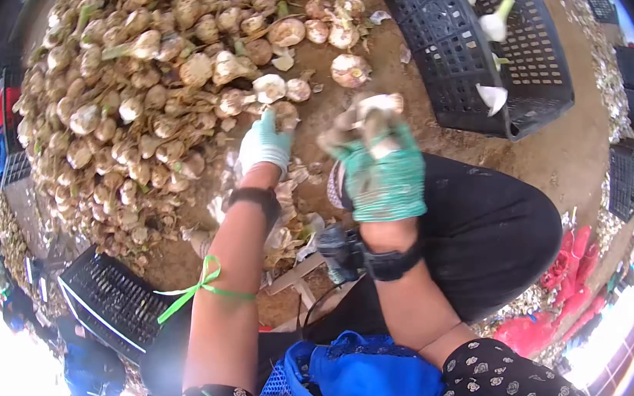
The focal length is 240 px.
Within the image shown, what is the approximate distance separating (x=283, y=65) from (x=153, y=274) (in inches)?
27.62

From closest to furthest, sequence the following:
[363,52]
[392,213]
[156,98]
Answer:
[392,213], [156,98], [363,52]

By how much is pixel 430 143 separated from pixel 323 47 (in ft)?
1.043

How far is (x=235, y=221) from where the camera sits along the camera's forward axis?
264 mm

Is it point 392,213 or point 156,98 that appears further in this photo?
point 156,98

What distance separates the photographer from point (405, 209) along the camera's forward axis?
188 millimetres

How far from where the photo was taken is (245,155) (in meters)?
0.342

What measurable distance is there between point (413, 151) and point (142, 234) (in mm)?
597

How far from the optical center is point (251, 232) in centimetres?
27.0

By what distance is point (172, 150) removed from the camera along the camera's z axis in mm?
358

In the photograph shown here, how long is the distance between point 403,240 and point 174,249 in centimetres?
60.4

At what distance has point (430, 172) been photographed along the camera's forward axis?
0.930 ft

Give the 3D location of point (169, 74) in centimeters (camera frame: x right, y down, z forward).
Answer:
(-25.4, -21.2, 30.8)

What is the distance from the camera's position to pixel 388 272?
20.6 centimetres

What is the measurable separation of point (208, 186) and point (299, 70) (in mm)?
321

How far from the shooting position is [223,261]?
0.770ft

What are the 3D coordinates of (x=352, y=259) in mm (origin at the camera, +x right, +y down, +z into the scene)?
(36, 62, 231)

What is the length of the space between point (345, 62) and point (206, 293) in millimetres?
422

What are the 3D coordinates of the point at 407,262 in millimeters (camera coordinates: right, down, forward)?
(82, 58, 198)

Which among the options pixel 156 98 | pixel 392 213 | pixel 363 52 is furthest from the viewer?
pixel 363 52

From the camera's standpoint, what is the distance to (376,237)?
0.693 ft
